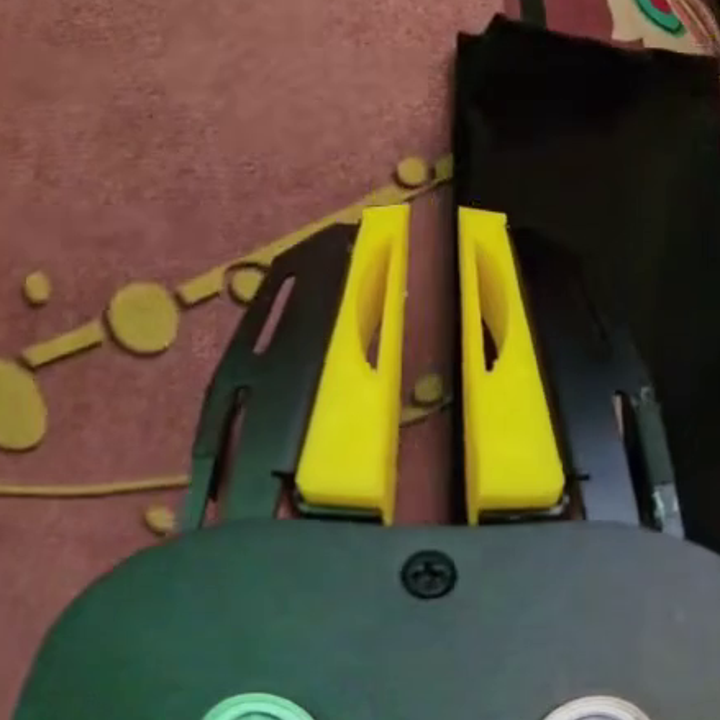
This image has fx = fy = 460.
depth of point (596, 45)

approx. 7.5 inches

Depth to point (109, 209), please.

approx. 7.7 inches

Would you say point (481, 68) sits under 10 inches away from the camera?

yep

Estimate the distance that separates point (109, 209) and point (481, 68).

approx. 7.9 inches

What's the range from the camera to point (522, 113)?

approx. 8.1 inches

